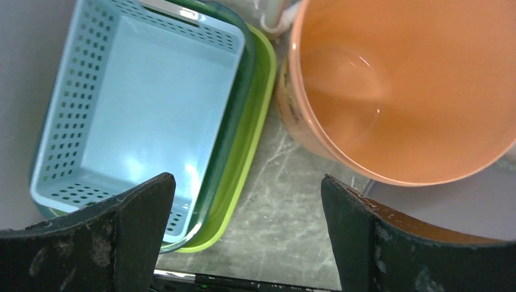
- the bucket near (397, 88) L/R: right
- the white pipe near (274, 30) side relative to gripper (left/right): right
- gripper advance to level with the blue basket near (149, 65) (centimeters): 27
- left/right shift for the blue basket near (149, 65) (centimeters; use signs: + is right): -16
